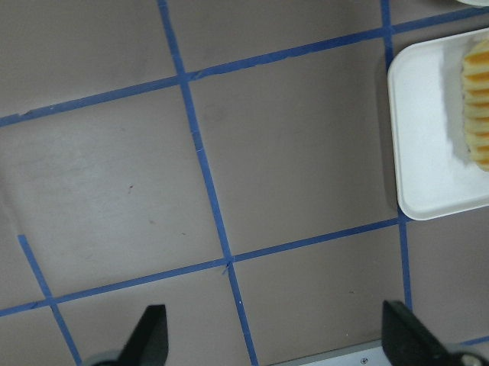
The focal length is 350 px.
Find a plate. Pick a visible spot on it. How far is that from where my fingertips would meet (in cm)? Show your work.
Where the fingertips would meet: at (273, 313), depth ≈ 16.0 cm
Plate: at (440, 183), depth ≈ 46.4 cm
Ahead = object depth - fingertip depth = 46.4 - 16.0 = 30.4 cm
Right of the fingertips ≈ 24.1 cm
Down from the fingertips ≈ -5.6 cm
Total distance = √(ahead² + right² + down²) = √(30.4² + 24.1² + (-5.6)²) = 39.2 cm
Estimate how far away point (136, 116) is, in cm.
41.1
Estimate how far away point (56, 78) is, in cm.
39.3
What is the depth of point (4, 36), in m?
0.38
